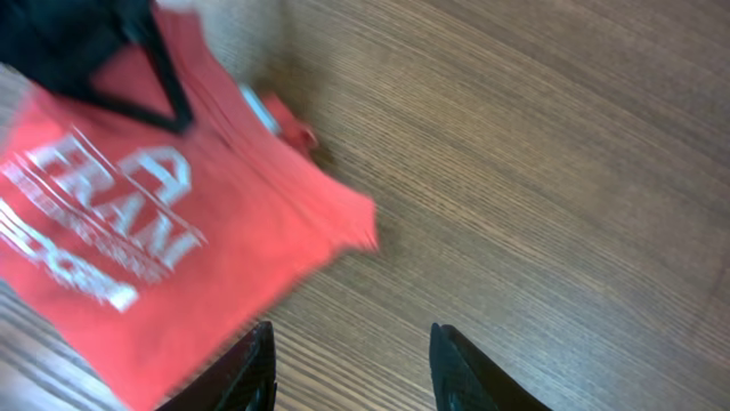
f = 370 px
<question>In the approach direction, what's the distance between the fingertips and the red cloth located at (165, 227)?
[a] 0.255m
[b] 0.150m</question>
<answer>[b] 0.150m</answer>
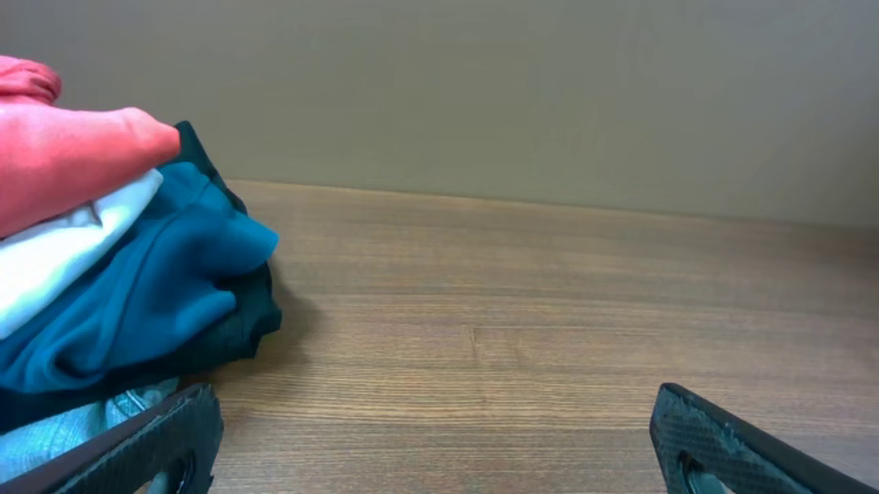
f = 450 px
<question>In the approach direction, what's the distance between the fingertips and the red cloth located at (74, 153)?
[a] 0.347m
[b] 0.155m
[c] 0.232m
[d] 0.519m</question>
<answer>[b] 0.155m</answer>
